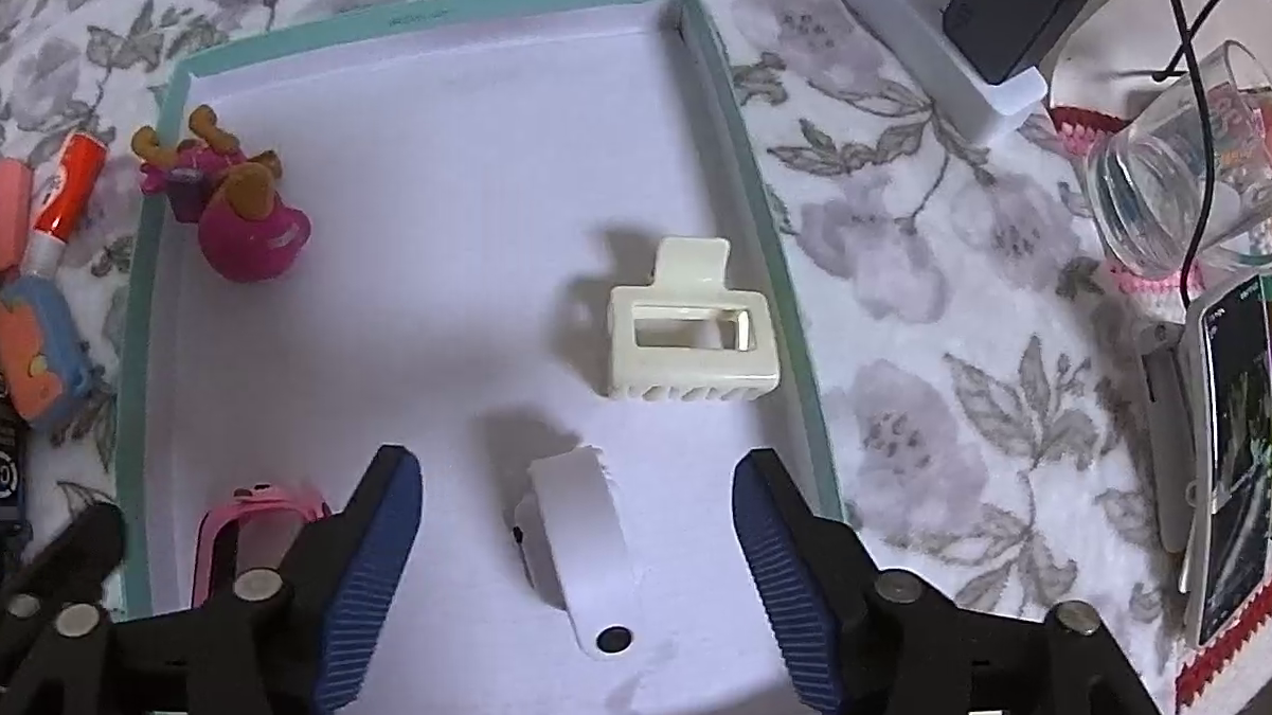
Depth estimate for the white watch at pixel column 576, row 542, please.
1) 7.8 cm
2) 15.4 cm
2)

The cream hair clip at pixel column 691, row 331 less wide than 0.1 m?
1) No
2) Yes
2)

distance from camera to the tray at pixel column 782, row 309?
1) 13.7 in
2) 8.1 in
2)

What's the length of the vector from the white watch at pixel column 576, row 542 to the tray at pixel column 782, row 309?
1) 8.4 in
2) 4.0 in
2)

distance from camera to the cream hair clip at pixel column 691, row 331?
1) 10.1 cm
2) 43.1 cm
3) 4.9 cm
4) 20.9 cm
4)

